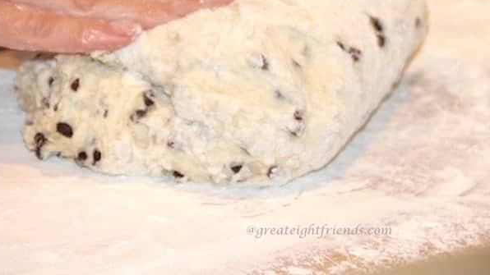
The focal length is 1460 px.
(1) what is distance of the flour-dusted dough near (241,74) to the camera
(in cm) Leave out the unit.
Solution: 58.0
